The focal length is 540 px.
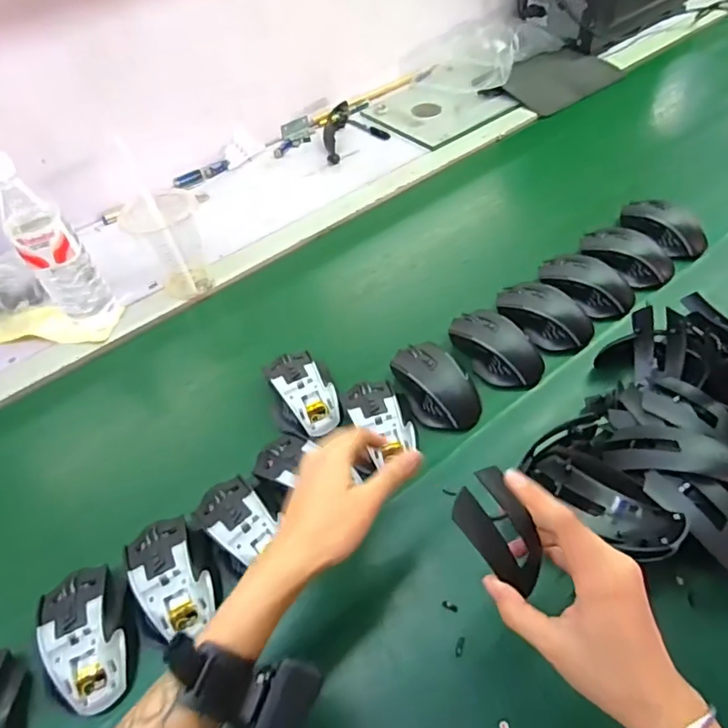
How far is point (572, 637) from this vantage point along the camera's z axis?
31.8 centimetres

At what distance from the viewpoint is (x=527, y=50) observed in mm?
1097

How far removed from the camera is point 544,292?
0.630 meters

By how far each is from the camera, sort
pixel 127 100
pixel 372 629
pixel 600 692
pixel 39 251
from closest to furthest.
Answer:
pixel 600 692
pixel 372 629
pixel 39 251
pixel 127 100

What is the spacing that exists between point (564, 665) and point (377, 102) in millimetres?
1005

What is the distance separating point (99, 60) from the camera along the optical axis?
767 mm

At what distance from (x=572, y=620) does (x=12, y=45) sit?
88.5cm

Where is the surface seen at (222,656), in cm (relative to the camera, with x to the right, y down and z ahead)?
(-8.6, 17.8, 32.7)

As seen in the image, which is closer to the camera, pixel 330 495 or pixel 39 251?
pixel 330 495

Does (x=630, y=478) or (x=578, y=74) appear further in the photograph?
(x=578, y=74)

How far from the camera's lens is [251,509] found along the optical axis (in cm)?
49.4

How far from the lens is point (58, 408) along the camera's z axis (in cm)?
72.5

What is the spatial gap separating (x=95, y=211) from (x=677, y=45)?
120.6cm

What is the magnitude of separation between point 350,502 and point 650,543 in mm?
238

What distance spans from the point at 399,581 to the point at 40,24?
80.7cm

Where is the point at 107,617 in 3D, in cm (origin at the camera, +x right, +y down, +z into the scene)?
(-21.5, 21.2, 44.9)

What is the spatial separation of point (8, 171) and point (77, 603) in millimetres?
446

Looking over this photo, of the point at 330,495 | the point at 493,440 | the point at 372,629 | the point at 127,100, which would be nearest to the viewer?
the point at 330,495

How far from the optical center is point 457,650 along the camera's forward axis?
0.431 metres

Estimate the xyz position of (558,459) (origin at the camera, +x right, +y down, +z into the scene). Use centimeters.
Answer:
(17.5, 8.6, 48.3)

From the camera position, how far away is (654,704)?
1.001 feet

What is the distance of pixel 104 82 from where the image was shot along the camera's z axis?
31.00 inches

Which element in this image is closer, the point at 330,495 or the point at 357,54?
the point at 330,495
